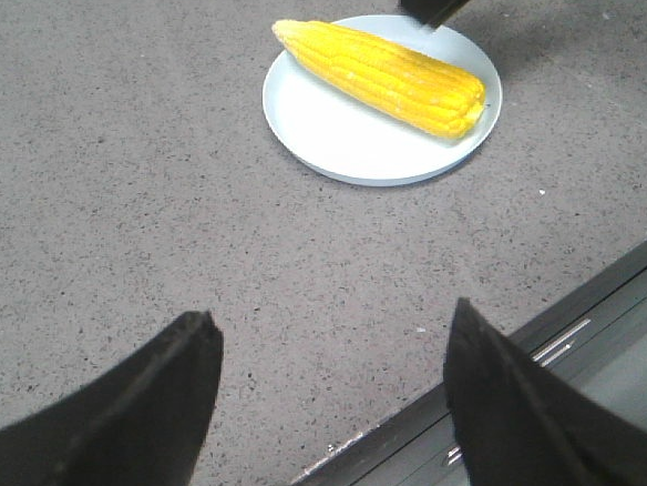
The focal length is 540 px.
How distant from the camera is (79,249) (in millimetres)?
373

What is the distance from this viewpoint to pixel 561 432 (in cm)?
7.5

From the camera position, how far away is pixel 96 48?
19.38 inches

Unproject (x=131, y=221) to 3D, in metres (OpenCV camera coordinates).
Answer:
(-0.134, -0.015, 0.383)

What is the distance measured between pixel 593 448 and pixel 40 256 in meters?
0.377

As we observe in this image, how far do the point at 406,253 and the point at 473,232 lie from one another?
48 mm

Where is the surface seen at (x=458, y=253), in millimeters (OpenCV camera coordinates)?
(88, 7, 352)

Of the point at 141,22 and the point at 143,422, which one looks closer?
the point at 143,422

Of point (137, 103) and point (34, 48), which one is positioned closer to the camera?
point (137, 103)

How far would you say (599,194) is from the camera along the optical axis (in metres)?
0.369

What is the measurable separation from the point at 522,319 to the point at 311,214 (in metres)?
0.151

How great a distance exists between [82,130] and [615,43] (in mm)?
443

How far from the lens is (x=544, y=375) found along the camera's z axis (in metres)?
0.089

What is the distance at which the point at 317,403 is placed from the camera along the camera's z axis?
306 mm

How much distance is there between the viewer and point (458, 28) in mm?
476

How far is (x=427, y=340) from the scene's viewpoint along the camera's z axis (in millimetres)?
322

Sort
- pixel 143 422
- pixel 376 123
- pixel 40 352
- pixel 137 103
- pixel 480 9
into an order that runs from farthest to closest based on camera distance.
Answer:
pixel 480 9
pixel 137 103
pixel 376 123
pixel 40 352
pixel 143 422

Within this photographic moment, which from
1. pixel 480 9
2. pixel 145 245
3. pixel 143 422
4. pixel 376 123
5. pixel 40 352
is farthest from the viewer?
pixel 480 9

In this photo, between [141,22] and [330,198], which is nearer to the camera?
[330,198]

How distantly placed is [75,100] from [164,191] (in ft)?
0.443

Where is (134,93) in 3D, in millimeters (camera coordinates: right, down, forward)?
(-158, -125, 456)

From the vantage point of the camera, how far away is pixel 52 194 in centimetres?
40.1
